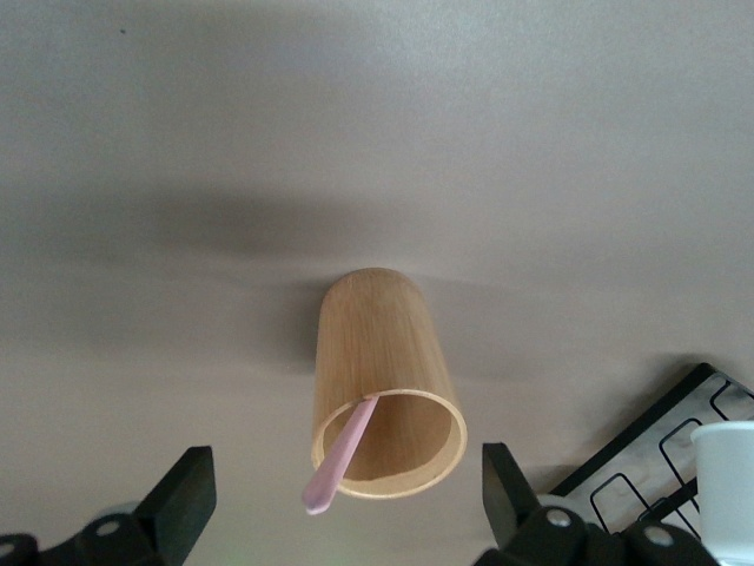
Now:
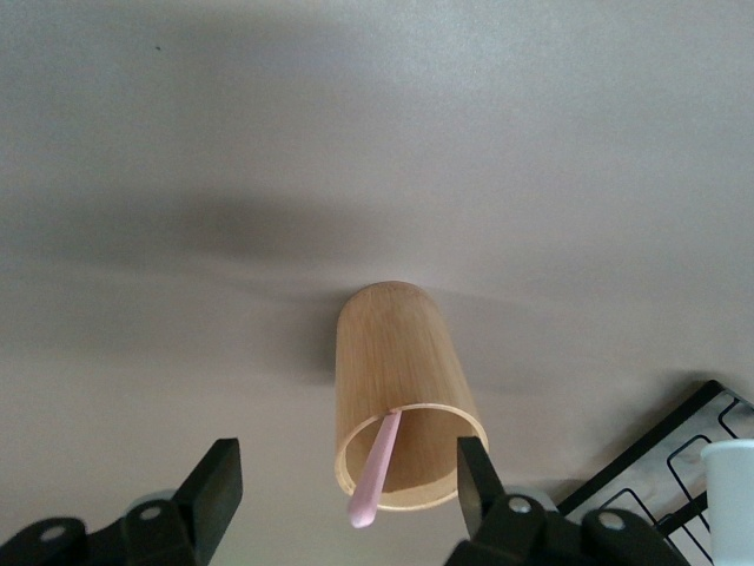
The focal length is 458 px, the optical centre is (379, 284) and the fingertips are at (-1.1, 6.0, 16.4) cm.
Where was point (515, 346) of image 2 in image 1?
[502, 331]
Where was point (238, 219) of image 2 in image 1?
[222, 210]
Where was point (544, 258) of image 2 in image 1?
[533, 244]
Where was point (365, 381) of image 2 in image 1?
[341, 368]
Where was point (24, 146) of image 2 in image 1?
[6, 138]
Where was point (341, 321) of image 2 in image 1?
[322, 309]
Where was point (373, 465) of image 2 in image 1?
[335, 453]
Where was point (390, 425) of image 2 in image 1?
[362, 411]
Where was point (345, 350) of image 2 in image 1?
[325, 338]
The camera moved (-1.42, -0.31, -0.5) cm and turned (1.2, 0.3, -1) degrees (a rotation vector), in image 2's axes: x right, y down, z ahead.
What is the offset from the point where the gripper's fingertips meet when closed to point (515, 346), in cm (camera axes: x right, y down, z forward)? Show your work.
Same point in image 1: (502, 331)
Lens distortion: small
With the camera's turn undone = (502, 331) rotated by (-1.2, -0.3, 1) degrees = (499, 343)
Shift in x = 499 - 515 = -16 px
Pixels from centre = 499 - 379 = 120 px
Depth = (focal length * move right - pixels from centre * move ahead) / shift = (458 * (-1.42) - 120 * (-0.5)) / (-16) = (-650.36 - (-60)) / (-16) = -590.36 / (-16) = 36.9 cm
Right of the camera = (x - centre x) * depth / focal length = (515 - 379) * 36.9 / 458 = 11.0 cm
Down from the camera = (y - centre y) * depth / focal length = (346 - 284) * 36.9 / 458 = 5.0 cm
From the fingertips = (right, down, depth) - fingertips = (11.0, 5.0, 36.9) - (-1.1, 6.0, 16.4) = (12.1, -1.0, 20.5) cm
Between the fingers? no
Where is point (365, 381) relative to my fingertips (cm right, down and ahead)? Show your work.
Same point in image 1: (341, 368)
Lens distortion: small
With the camera's turn undone = (341, 368) rotated by (-1.2, -0.3, 1) degrees = (337, 377)
Shift in x = 337 - 365 = -28 px
Pixels from centre = 337 - 379 = -42 px
Depth = (focal length * move right - pixels from centre * move ahead) / shift = (458 * (-1.42) - (-42) * (-0.5)) / (-28) = (-650.36 - 21) / (-28) = -671.36 / (-28) = 24.0 cm
Right of the camera = (x - centre x) * depth / focal length = (365 - 379) * 24.0 / 458 = -0.7 cm
Down from the camera = (y - centre y) * depth / focal length = (381 - 284) * 24.0 / 458 = 5.1 cm
From the fingertips = (right, down, depth) - fingertips = (-0.7, 5.1, 24.0) - (-1.1, 6.0, 16.4) = (0.4, -0.9, 7.6) cm
Between the fingers? no
